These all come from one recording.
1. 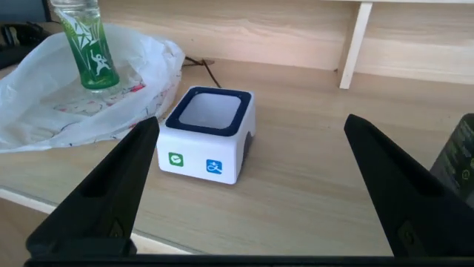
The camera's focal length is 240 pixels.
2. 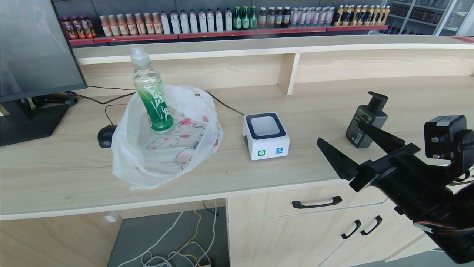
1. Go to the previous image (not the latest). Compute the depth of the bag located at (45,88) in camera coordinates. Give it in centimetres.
~43.2 centimetres
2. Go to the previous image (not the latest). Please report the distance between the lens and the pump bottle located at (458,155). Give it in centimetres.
~21.0 centimetres
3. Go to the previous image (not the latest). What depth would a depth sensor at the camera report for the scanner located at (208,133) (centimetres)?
~26.6 centimetres
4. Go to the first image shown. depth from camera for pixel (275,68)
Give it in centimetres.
~59.3 centimetres
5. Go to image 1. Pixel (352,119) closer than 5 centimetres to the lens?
no
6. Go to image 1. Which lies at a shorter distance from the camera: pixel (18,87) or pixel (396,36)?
pixel (18,87)
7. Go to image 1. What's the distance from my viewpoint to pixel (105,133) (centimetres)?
~34.1 centimetres
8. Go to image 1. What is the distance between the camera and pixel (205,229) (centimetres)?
~23.9 centimetres
